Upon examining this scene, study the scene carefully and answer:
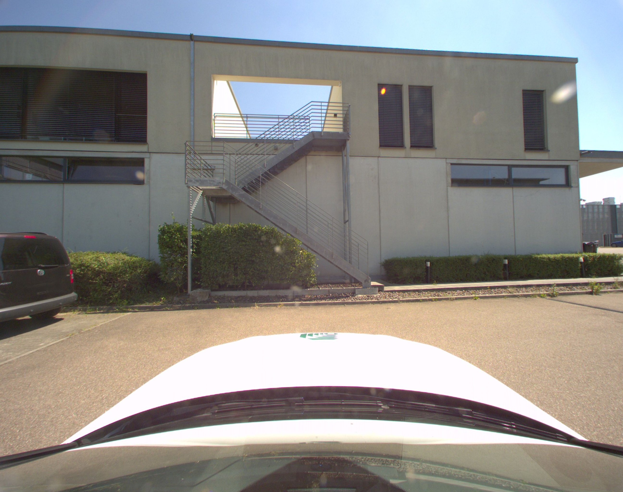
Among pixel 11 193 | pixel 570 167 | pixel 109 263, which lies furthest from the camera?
pixel 570 167

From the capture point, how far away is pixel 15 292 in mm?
4026

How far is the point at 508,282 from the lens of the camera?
7.53 metres

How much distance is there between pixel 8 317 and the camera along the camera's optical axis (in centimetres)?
398

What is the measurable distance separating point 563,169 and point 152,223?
1714 cm

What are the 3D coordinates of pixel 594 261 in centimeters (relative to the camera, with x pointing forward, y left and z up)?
(856, -1023, -60)

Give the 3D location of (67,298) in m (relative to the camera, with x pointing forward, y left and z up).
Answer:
(4.79, 5.10, -1.09)

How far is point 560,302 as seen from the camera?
5842 millimetres

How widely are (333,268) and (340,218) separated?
1963 millimetres

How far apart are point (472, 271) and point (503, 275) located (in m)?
1.65

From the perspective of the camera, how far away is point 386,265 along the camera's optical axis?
868cm

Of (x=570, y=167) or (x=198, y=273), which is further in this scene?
(x=570, y=167)

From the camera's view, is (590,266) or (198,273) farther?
(590,266)

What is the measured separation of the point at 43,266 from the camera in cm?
452

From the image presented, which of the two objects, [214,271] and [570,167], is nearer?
[214,271]

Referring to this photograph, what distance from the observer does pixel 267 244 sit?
21.3 ft

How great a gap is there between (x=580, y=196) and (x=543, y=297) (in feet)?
22.7

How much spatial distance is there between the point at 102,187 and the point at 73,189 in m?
1.01

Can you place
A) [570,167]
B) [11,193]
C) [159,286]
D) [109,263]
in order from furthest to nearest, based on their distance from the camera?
[570,167], [11,193], [159,286], [109,263]

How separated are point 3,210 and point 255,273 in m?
9.51

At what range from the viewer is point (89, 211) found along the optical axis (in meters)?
8.34

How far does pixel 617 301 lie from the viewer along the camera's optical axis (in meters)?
5.71

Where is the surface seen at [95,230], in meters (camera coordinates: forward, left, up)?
(8.34, 7.88, 0.48)
